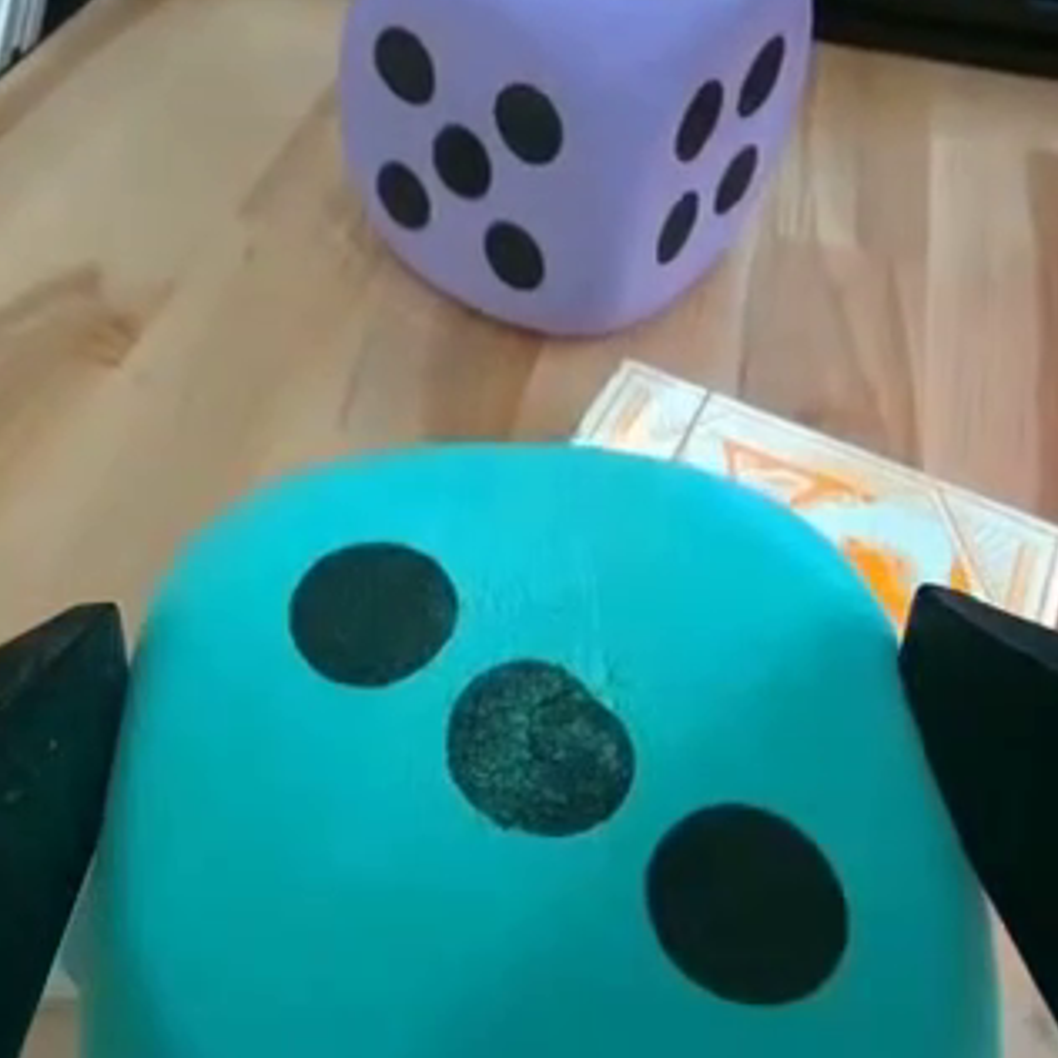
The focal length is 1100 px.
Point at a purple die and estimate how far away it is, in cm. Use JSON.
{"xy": [584, 88], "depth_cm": 20.7}
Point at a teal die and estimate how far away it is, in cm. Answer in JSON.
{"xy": [527, 731], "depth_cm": 9.8}
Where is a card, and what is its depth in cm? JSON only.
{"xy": [885, 507], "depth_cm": 20.0}
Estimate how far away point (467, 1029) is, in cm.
8.5
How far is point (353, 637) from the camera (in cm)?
10.4
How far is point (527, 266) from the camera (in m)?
0.239
